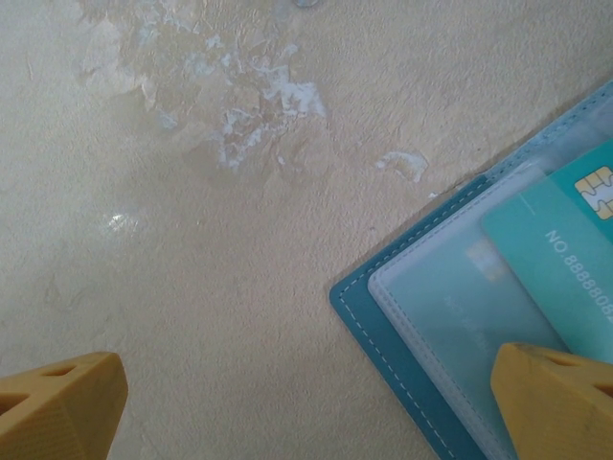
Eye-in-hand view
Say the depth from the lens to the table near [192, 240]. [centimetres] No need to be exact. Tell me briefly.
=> It's about 13 centimetres away.
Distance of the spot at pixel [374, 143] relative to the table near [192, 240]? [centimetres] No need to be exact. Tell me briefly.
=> Approximately 7 centimetres.
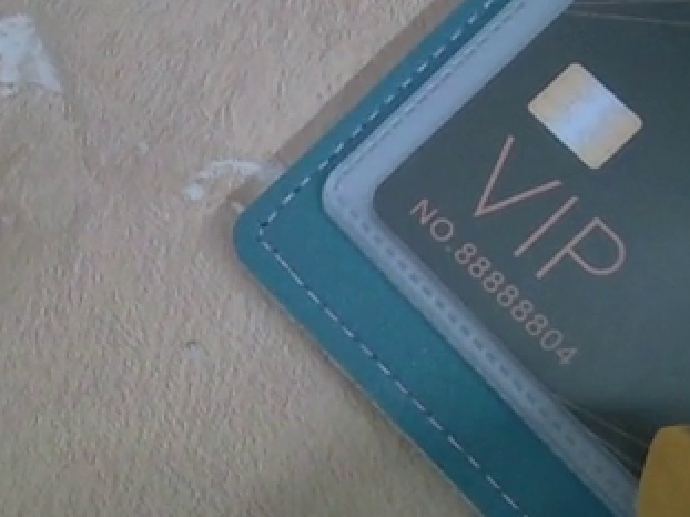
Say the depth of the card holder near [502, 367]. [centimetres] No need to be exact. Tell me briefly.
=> It's about 11 centimetres away.
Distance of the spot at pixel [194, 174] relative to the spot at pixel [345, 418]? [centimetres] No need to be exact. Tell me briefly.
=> Approximately 4 centimetres.
